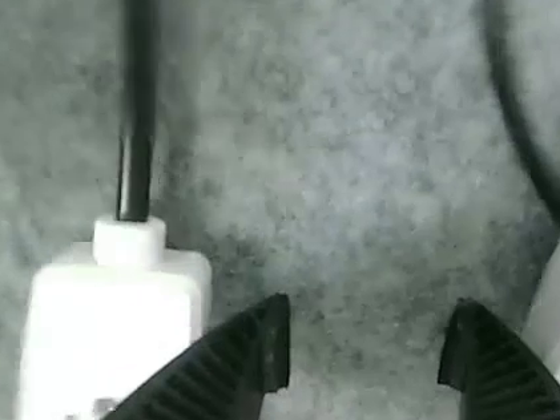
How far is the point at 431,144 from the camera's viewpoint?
11.2 centimetres

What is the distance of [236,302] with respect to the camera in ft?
0.40

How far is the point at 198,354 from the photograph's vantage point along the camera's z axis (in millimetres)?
103

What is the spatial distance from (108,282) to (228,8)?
0.166 ft

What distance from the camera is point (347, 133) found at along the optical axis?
11.2 cm

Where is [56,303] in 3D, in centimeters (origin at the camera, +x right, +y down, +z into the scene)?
(-3.6, 1.5, 10.1)

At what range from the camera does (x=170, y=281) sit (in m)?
0.10

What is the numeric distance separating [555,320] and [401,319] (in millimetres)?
31

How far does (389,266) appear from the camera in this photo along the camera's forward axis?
4.70 inches

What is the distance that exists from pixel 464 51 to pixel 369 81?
1.8 centimetres

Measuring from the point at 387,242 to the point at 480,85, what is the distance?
3.5 cm

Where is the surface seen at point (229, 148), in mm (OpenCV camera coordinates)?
(-9, -11, 113)

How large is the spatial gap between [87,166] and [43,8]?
2.8 cm

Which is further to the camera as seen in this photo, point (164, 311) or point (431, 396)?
point (431, 396)

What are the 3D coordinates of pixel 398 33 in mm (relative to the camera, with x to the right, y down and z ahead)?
(21, -32, 107)

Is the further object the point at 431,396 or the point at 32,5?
the point at 431,396

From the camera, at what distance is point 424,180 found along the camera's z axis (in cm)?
11.4

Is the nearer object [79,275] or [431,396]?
[79,275]

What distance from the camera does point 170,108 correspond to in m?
0.11

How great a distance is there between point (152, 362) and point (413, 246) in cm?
5.3

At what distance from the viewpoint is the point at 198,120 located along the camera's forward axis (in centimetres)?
11.2
